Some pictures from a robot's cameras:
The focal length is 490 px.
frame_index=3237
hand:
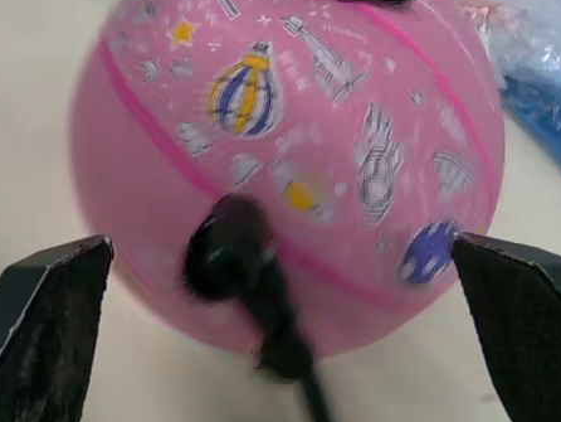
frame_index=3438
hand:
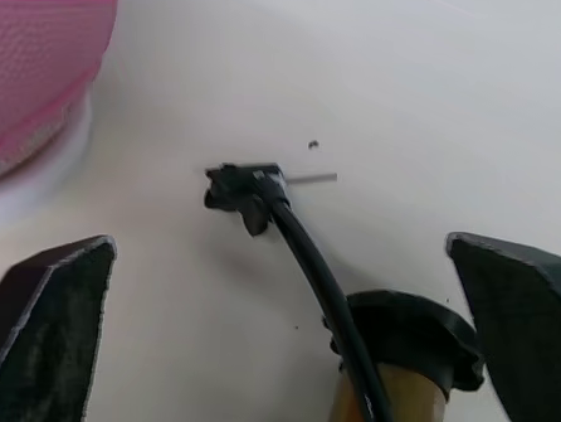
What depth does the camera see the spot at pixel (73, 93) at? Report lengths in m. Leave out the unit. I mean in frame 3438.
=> 0.152
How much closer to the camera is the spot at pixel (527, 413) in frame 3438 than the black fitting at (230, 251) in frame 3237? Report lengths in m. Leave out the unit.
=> 0.038
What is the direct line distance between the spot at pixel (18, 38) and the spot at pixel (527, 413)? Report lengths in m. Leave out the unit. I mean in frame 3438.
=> 0.133
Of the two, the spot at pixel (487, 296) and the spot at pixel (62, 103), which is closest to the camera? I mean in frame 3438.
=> spot at pixel (487, 296)
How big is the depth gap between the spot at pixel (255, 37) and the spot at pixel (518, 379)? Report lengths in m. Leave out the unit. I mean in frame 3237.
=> 0.061
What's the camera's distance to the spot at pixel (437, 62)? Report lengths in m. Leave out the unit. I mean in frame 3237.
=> 0.159
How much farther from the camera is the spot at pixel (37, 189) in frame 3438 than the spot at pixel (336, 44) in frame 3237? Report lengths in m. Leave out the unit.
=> 0.033
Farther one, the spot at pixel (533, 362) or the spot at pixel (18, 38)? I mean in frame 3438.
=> spot at pixel (18, 38)
